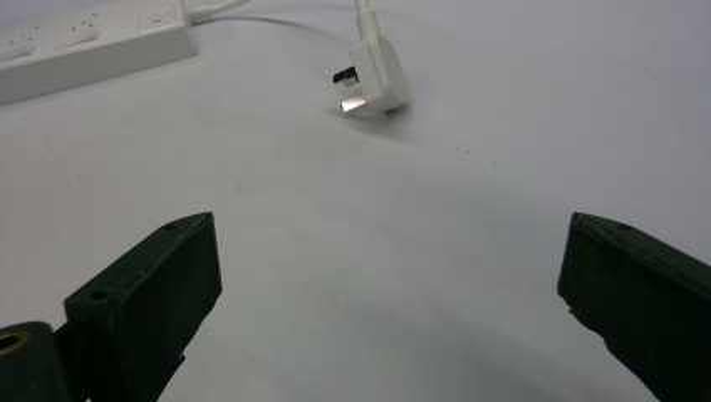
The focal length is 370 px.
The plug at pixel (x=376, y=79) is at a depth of 18 cm.
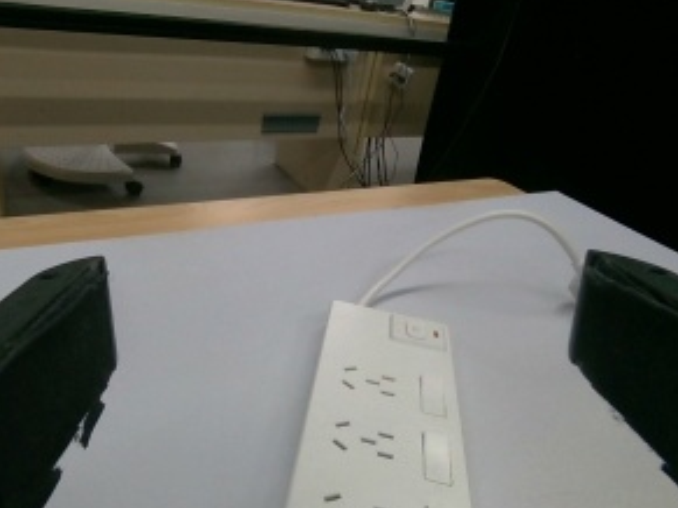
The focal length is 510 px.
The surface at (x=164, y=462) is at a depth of 26 cm.
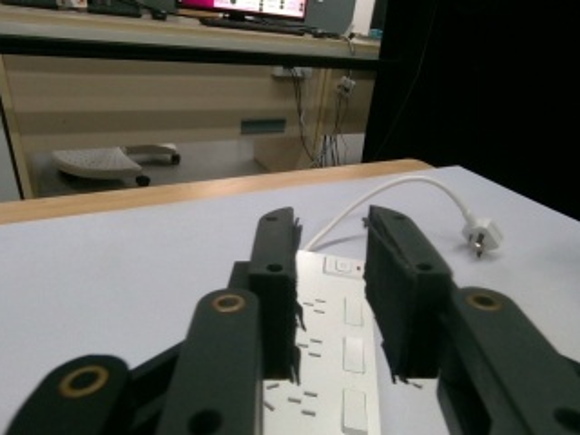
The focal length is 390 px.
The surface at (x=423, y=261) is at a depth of 8 cm.
